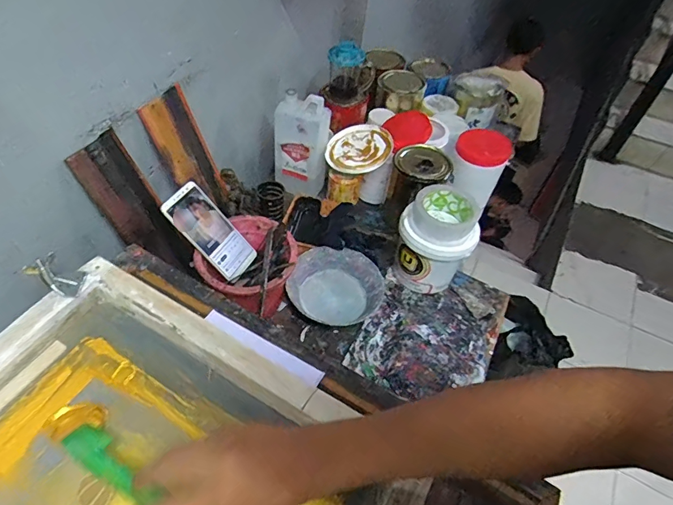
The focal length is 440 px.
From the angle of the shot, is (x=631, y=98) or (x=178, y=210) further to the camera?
(x=631, y=98)

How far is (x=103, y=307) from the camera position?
20.73 inches

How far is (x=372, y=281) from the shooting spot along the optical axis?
2.438 ft

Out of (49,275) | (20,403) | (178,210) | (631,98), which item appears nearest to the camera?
(20,403)

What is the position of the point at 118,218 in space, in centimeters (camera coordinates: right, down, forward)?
(-32.3, -5.0, 62.0)

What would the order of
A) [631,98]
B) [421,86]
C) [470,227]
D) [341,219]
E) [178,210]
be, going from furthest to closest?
[631,98], [421,86], [341,219], [470,227], [178,210]

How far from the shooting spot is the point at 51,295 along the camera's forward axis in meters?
0.48

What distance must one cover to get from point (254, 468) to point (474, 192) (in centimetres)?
77.5

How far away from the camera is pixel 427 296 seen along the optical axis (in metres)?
0.79

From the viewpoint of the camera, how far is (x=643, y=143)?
2257 mm

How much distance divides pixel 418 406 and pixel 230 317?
28.3 centimetres

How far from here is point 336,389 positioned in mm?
507

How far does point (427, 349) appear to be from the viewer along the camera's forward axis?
723 millimetres

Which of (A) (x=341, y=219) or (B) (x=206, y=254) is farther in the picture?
(A) (x=341, y=219)

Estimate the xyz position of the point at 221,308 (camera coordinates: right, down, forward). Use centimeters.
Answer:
(-15.0, 7.3, 55.2)

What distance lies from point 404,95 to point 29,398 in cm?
90.9

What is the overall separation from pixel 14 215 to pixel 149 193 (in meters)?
0.18

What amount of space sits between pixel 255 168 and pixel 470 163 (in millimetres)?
482

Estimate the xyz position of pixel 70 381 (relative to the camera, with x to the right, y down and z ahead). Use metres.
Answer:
(-0.296, 0.143, 0.459)

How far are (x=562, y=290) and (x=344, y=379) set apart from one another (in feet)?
5.39

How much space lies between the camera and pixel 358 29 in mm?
1109

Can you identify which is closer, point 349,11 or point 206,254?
point 206,254

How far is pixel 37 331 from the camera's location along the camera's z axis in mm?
459
